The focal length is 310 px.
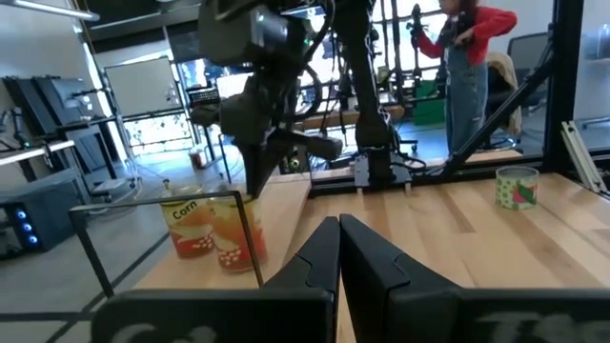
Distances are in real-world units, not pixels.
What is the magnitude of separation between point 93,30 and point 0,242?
2.921 meters

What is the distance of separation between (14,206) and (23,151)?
0.603m

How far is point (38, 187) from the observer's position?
2.570 meters

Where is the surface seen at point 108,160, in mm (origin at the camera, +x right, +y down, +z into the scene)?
(-2379, -164, 3646)

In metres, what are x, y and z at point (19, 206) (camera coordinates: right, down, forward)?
(-2.261, 0.251, 2.395)

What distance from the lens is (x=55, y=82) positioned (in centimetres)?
330.1

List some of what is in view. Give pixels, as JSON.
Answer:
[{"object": "person", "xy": [466, 57]}]

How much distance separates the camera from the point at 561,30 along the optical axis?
1.878 feet

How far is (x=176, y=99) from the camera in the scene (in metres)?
3.718

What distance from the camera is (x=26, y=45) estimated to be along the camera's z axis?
361.2cm

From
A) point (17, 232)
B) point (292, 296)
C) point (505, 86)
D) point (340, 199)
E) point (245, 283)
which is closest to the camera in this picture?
point (292, 296)

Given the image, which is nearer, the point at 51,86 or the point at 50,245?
the point at 50,245

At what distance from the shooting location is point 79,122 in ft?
11.017

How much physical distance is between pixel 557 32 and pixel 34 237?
11.138 ft

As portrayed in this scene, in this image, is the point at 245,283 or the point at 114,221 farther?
the point at 114,221

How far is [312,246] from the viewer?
8.0 cm

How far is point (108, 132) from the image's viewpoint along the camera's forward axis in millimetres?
3736

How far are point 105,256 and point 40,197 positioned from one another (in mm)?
822
